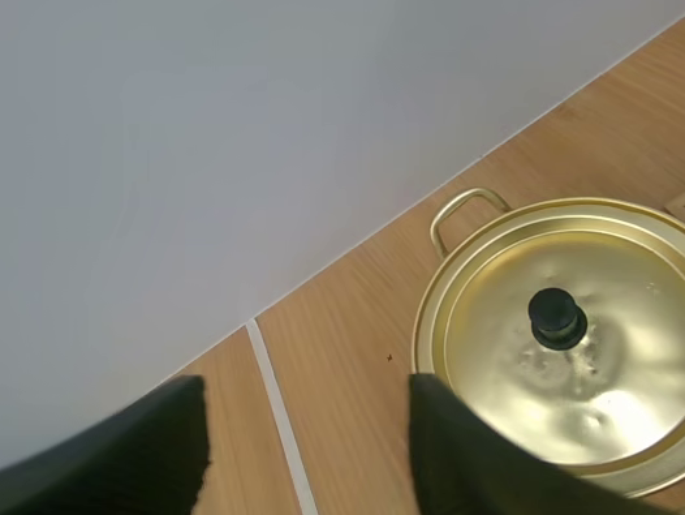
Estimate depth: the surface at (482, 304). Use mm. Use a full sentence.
The picture puts the surface at (482, 304) at a depth of 301 millimeters.

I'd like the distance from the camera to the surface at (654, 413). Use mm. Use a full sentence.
The estimated depth of the surface at (654, 413) from the camera is 228 millimeters.

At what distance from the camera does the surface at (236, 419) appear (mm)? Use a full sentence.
The z-distance from the camera to the surface at (236, 419) is 442 millimeters.

